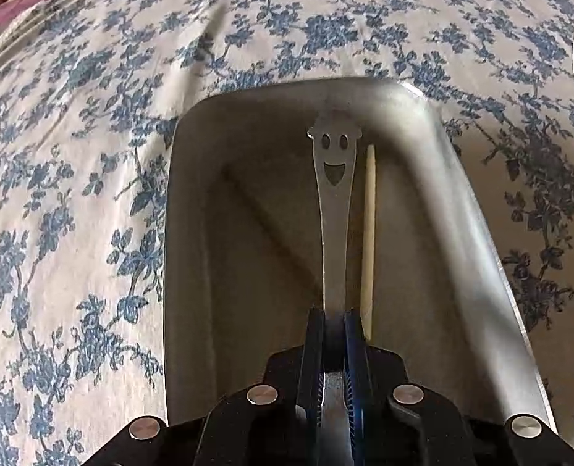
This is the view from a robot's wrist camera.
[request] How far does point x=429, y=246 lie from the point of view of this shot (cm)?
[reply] 18.3 centimeters.
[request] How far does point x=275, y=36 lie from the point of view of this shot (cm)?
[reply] 29.5 centimeters.
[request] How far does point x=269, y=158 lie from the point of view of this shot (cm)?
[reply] 21.0 centimeters.
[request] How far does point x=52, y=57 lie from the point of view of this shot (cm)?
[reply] 32.8 centimeters.
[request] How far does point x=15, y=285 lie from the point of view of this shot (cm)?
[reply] 19.2 centimeters.
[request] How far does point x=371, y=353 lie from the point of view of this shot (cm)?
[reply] 9.4 centimeters.
